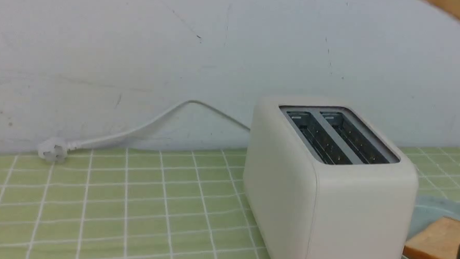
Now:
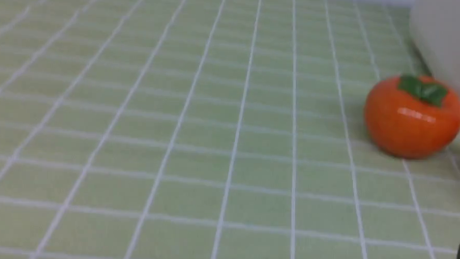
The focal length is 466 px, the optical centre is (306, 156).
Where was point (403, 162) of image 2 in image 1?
out of view
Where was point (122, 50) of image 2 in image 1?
out of view
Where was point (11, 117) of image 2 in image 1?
out of view
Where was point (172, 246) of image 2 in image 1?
out of view
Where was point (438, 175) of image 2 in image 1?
out of view
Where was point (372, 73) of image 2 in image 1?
[211, 251]
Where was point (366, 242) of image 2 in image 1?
out of view
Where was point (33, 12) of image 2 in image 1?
out of view
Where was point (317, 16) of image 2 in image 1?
[154, 181]
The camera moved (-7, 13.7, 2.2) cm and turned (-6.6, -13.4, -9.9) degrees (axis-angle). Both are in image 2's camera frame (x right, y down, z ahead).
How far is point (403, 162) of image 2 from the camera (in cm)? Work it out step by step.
Same point in image 1: out of view, so can't triangulate
Estimated depth ≈ 40.7 cm
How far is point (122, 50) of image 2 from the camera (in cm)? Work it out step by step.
Same point in image 1: out of view, so can't triangulate
Estimated depth ≈ 49.2 cm
